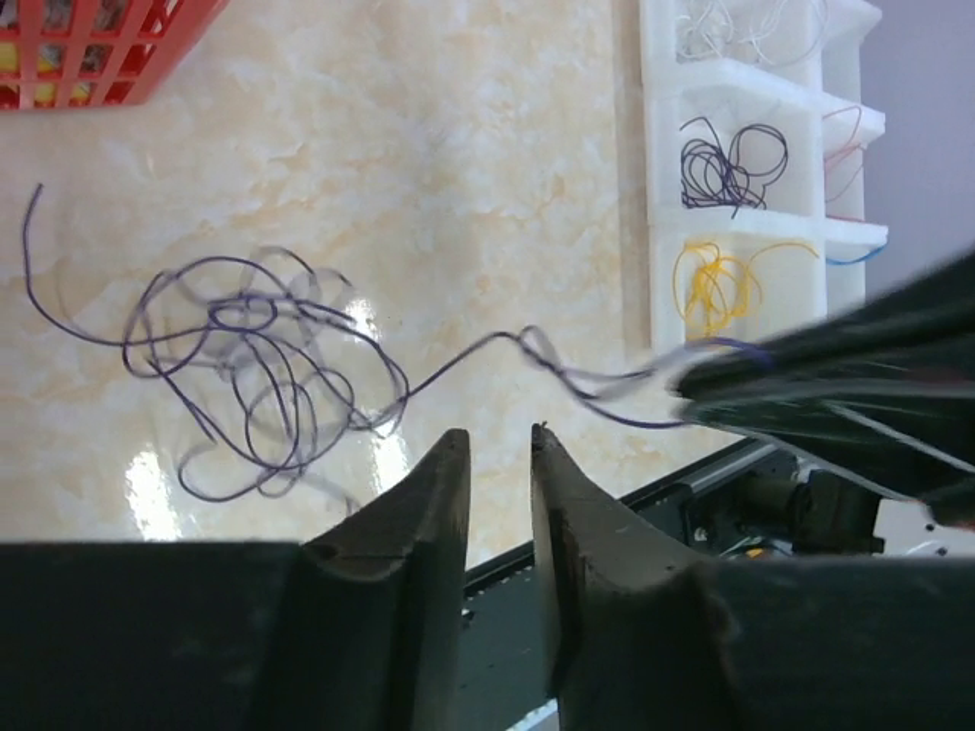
<question>Is the red basket at (69,52) left or right of the gripper, and by how much? (Unit: inches) Round it. Write numbers in words.</question>
<answer>Left six inches</answer>
<question>How far in front of the tool tip does the red basket at (69,52) sit along the gripper's axis, ignoring sideways offset? (Unit: inches) Round it. Write numbers in words.</question>
<answer>Six inches</answer>
